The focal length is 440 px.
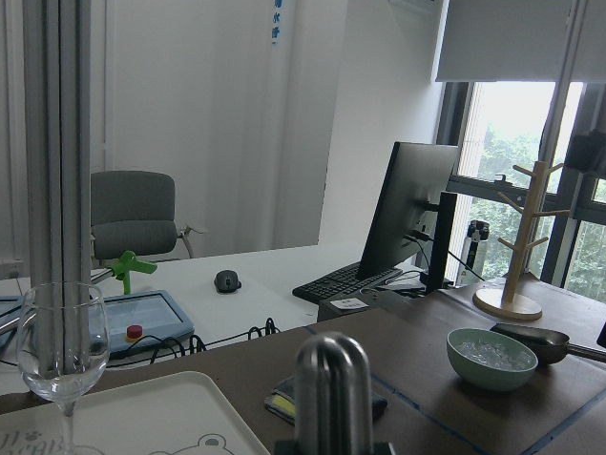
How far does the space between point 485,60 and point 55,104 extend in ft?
8.122

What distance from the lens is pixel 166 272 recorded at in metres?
1.277

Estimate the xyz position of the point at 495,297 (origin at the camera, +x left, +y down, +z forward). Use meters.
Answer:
(-0.458, 0.166, 1.055)

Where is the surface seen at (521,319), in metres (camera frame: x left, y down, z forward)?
(-0.478, 0.201, 0.970)

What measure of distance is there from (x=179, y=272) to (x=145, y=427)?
79.7 centimetres

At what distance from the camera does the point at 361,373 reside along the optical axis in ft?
0.403

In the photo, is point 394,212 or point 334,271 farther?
point 334,271

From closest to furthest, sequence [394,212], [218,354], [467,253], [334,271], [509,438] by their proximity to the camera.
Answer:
1. [509,438]
2. [218,354]
3. [394,212]
4. [467,253]
5. [334,271]

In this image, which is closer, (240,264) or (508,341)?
(508,341)

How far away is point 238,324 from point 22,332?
648mm

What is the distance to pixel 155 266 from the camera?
116.5cm

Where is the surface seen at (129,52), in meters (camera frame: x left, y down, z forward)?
(0.893, -0.898, 2.284)

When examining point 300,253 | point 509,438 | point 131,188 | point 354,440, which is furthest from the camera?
point 131,188

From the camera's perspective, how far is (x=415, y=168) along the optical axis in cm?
103.6

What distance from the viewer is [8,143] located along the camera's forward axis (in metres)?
2.087

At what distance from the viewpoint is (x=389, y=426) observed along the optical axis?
573 mm

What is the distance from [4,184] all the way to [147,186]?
656 millimetres

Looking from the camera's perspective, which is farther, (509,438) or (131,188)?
(131,188)

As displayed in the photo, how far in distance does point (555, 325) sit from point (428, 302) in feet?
0.888

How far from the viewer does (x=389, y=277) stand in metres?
1.397

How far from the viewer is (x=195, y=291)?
3.853 ft

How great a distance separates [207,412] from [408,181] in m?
0.682

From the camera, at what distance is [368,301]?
3.500 feet
